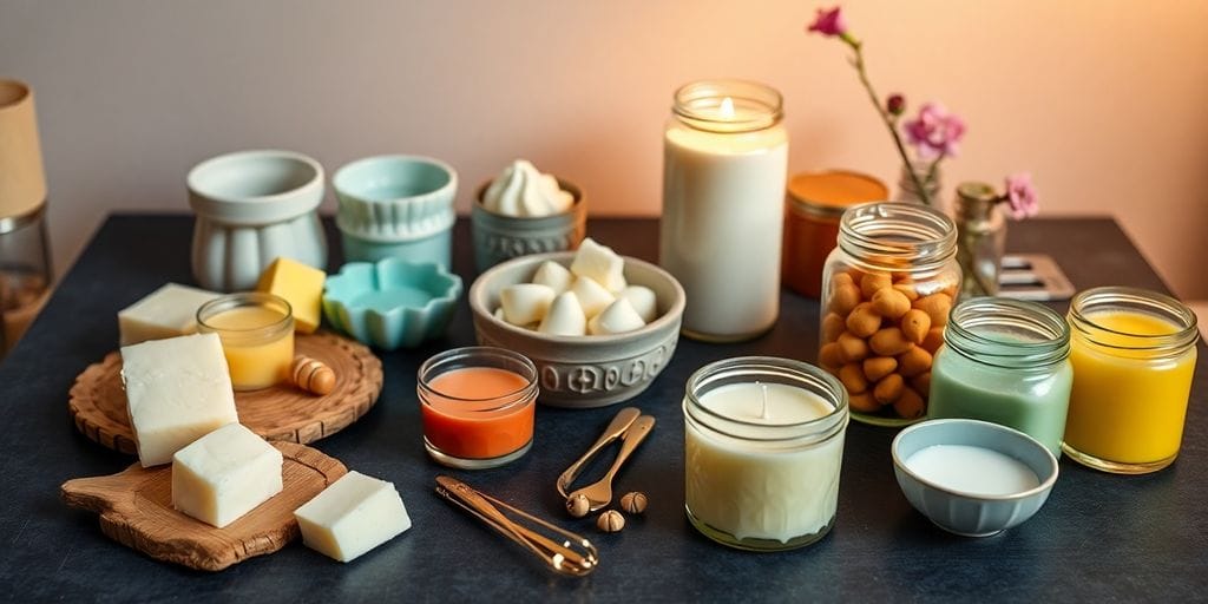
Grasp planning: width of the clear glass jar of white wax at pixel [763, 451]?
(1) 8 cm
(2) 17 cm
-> (1) 8 cm
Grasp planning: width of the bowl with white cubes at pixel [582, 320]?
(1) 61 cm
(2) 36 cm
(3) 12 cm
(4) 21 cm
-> (3) 12 cm
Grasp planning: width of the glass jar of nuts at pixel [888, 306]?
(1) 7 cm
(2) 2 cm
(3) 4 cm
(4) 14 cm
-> (1) 7 cm
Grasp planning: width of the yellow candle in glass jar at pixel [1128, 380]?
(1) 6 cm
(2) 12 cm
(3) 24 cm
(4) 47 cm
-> (1) 6 cm
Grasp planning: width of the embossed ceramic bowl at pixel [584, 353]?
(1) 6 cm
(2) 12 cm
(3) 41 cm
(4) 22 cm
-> (2) 12 cm
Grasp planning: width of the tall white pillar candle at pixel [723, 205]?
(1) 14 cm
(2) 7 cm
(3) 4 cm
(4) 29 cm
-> (2) 7 cm
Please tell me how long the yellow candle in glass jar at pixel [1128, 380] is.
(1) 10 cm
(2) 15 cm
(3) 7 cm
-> (1) 10 cm
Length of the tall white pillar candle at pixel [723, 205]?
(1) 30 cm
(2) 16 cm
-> (2) 16 cm
